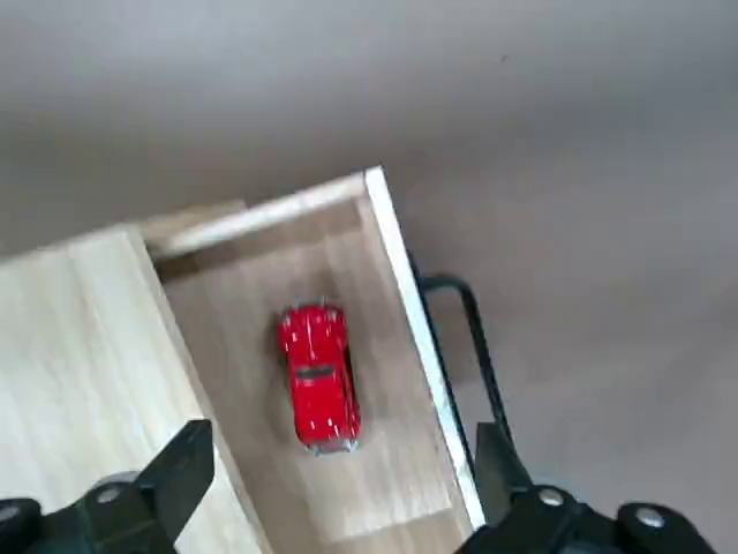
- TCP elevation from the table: 28.4 cm.
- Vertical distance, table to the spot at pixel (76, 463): 20.7 cm.
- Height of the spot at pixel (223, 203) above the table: 0.0 cm.
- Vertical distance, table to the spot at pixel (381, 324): 12.3 cm.
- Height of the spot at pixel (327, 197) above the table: 16.3 cm.
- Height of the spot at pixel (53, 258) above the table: 20.5 cm.
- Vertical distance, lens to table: 42.4 cm.
